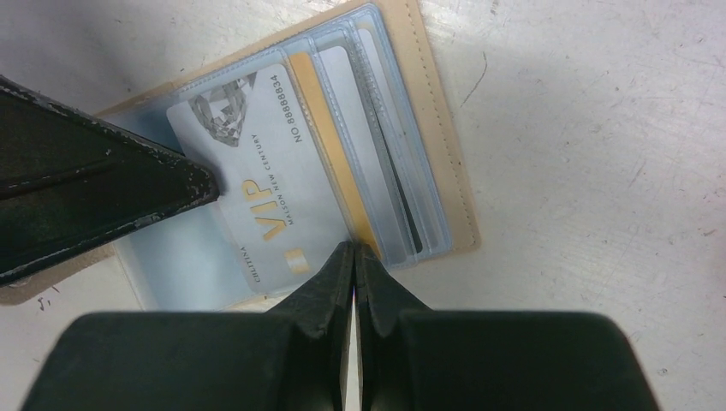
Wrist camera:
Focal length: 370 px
[INFO] further back: point (x=281, y=276) or point (x=380, y=51): point (x=281, y=276)
[INFO] viewer distance to point (x=483, y=210): 149 millimeters
[INFO] depth at point (x=675, y=321): 151 millimeters
[INFO] camera range to point (x=425, y=121): 141 millimeters
[INFO] distance from camera to point (x=524, y=169): 141 millimeters
[INFO] estimated depth of point (x=282, y=138): 146 millimeters
